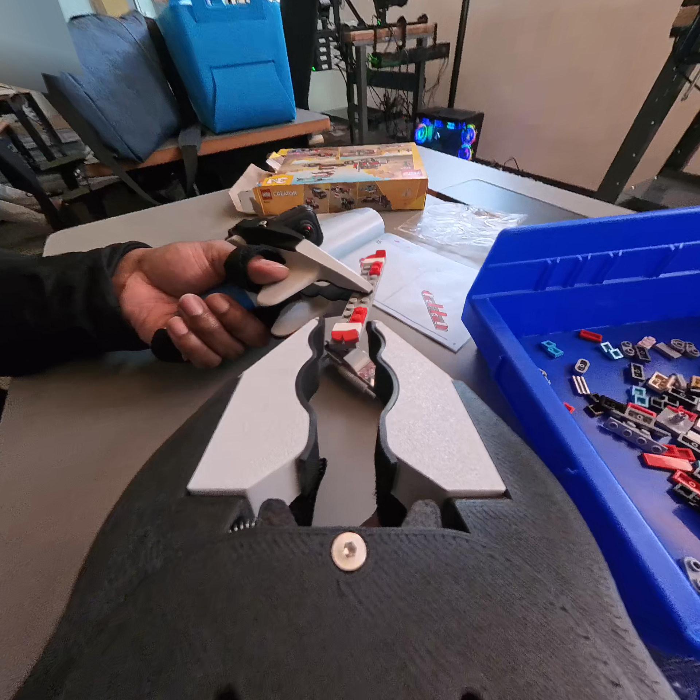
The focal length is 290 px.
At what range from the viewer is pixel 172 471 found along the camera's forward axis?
0.07 meters

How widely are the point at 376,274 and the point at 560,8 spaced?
9.723 feet

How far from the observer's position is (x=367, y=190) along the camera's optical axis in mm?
448

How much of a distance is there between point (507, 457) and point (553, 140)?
302.3cm

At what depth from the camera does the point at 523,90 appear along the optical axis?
2.20m

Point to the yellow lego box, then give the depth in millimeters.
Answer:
(341,182), 441 millimeters

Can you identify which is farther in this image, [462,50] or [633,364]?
[462,50]

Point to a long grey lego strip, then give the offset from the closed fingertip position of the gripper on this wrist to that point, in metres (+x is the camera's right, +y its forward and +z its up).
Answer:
(360, 303), offset (0.008, 0.038, 0.016)

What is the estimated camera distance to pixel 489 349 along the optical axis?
21.2 cm

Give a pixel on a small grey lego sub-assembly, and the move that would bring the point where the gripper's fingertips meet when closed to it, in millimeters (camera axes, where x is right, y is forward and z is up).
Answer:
(356, 369), offset (7, 81, -30)

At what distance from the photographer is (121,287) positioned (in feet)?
0.74

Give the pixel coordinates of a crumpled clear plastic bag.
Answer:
(458, 227)

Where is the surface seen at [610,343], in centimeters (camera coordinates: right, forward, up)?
(22.8, 25.7, 0.6)

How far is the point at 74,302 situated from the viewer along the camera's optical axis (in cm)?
22.6

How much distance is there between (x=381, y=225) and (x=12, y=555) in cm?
44.5

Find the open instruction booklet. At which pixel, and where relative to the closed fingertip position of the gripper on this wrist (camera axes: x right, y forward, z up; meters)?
[412,280], offset (0.074, 0.186, 0.066)

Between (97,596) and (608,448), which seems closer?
(97,596)

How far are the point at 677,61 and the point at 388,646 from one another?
1.68m

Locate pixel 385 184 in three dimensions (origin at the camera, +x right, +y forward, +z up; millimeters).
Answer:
(54, 440, 248)

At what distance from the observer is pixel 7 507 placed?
0.20 meters

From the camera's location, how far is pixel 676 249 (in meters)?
0.22

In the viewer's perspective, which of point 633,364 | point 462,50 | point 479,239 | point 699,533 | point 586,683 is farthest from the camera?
point 462,50

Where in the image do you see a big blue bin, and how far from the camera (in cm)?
[568,435], 15.4 cm
